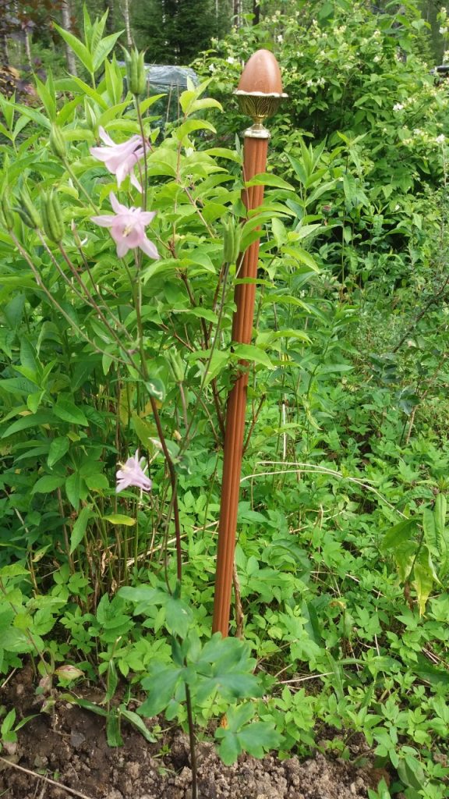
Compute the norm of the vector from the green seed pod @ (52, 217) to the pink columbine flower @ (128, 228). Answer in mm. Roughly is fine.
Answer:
48 millimetres
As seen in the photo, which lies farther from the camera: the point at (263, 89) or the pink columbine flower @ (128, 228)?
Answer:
the point at (263, 89)
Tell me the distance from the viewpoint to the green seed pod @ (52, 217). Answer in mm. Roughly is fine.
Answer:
505 millimetres
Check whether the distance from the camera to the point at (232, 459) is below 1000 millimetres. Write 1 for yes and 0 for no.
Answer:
1
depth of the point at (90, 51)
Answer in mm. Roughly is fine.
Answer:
665 millimetres
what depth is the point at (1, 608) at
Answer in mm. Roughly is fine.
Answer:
711 millimetres
